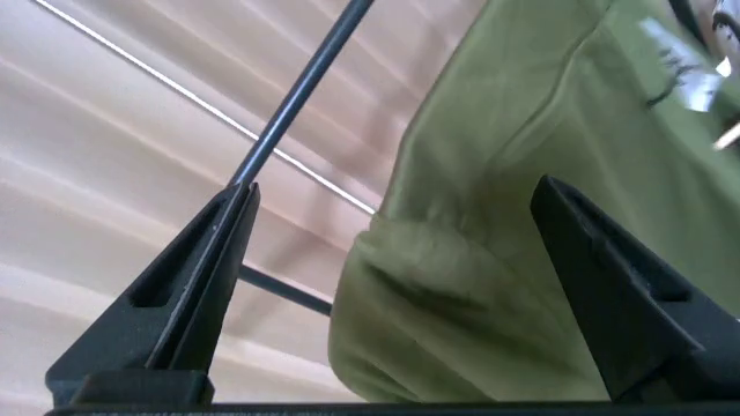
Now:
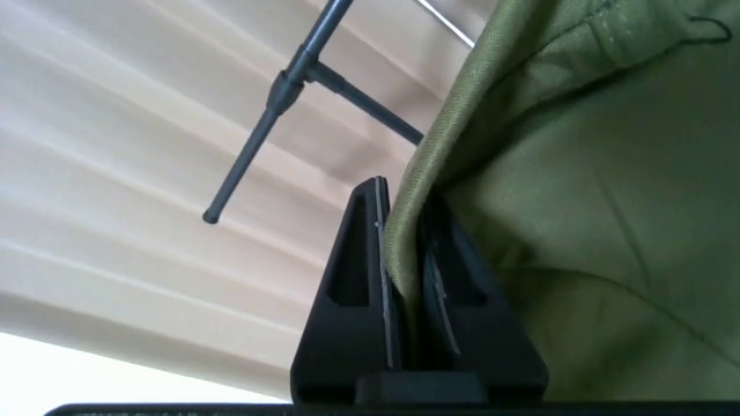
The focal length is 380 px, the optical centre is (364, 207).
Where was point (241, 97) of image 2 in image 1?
[121, 268]
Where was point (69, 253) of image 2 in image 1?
out of view
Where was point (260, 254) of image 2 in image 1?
out of view
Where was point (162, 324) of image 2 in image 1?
out of view
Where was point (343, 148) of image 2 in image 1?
[238, 302]
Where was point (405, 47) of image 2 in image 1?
[291, 204]
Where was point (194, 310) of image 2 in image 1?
out of view
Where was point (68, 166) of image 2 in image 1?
out of view
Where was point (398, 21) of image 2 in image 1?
[282, 184]
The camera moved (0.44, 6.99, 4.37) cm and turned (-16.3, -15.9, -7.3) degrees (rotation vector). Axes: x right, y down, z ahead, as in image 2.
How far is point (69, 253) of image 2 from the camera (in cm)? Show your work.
In image 1: out of view, so can't triangulate
Depth by eye ≈ 90.0 cm
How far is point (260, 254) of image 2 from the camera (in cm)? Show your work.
In image 1: out of view, so can't triangulate
Depth by eye ≈ 102.9 cm
